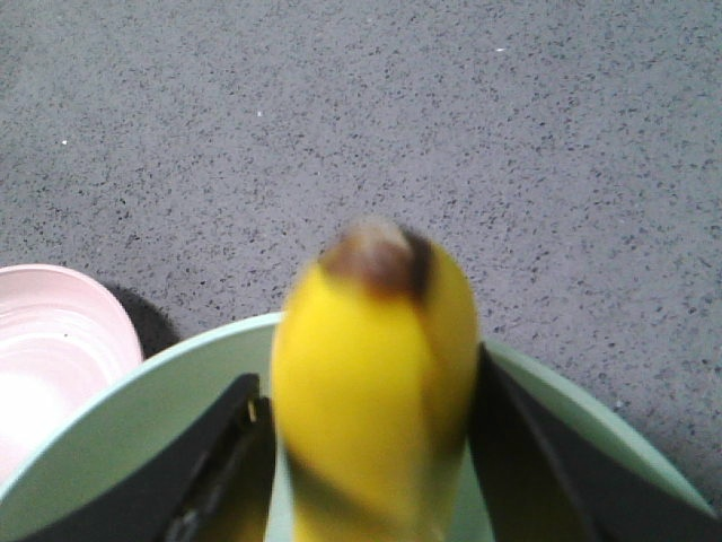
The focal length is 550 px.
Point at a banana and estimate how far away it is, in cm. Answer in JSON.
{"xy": [377, 338], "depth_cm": 10.2}
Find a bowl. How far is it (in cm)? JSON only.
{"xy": [149, 407], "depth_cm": 16.3}
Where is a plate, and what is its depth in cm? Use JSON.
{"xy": [69, 339], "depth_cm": 28.3}
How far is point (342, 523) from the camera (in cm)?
11.8
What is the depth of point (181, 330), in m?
0.28
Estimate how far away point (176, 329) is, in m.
0.28
